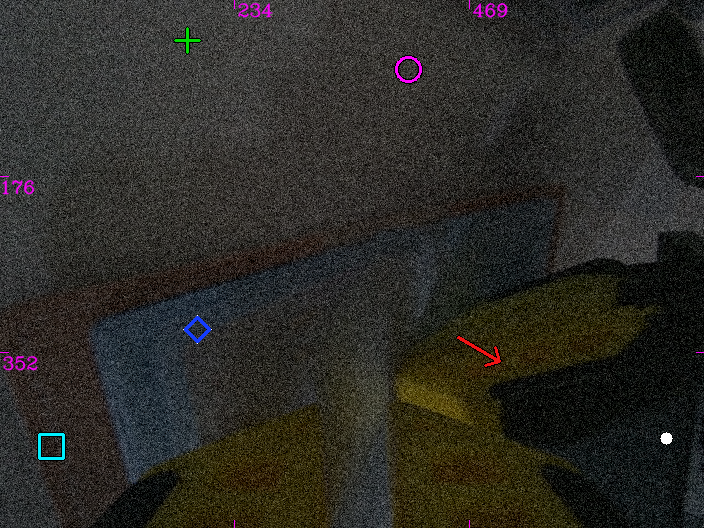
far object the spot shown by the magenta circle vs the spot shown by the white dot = spot shown by the magenta circle
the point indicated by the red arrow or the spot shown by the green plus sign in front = spot shown by the green plus sign
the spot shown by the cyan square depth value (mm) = 77
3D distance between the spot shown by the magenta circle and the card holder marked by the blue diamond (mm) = 75
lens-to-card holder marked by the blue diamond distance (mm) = 82
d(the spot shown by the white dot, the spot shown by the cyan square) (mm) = 113
